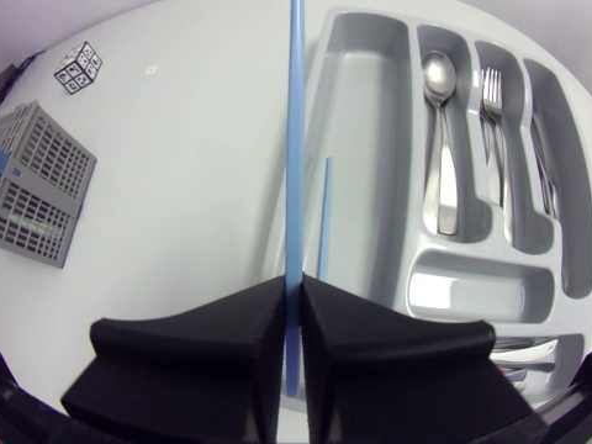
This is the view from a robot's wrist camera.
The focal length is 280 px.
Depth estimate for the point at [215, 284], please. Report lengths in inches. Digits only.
8.5
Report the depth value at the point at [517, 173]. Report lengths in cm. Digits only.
20.2
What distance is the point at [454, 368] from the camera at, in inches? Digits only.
1.6
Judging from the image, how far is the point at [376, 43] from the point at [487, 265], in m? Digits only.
0.250
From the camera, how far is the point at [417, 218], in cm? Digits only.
16.5
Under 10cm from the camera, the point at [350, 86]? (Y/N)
N
